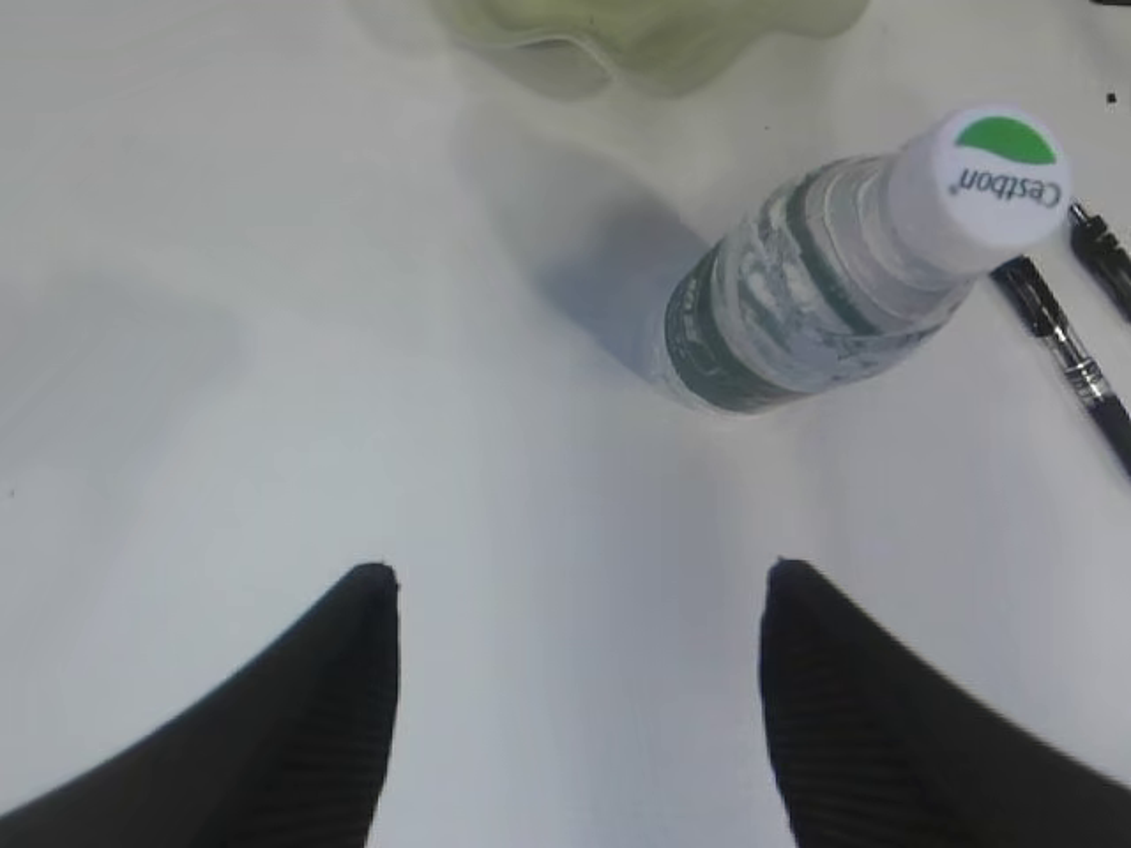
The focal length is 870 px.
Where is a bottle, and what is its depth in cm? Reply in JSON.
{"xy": [866, 251], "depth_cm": 19.4}
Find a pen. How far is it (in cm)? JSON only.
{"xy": [1018, 278], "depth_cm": 35.8}
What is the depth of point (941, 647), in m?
0.34
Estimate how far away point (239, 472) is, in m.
0.30
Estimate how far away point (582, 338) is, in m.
0.33
